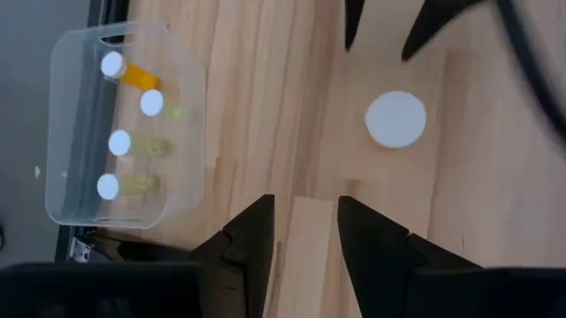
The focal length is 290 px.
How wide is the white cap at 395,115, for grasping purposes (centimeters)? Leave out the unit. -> 4.5
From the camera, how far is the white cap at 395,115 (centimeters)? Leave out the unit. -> 22.3
